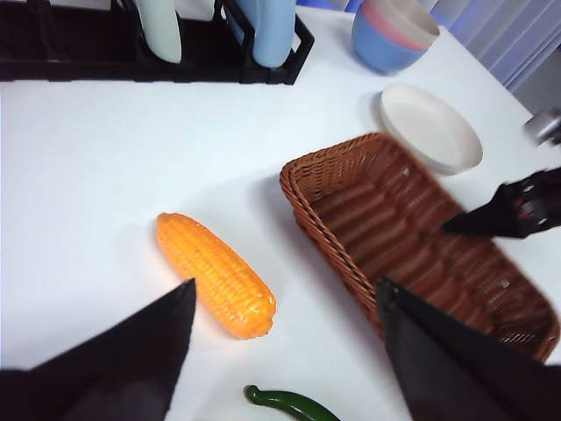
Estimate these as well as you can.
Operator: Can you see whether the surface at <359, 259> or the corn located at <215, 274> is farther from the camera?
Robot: The surface at <359, 259>
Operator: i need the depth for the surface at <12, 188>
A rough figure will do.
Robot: 350 mm
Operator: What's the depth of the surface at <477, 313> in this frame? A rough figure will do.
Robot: 437 mm
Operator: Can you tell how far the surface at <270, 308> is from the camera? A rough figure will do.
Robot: 323 mm
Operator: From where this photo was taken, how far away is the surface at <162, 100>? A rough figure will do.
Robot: 484 mm
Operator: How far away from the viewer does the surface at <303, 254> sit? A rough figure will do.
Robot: 427 mm
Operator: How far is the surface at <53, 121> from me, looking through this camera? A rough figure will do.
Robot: 405 mm
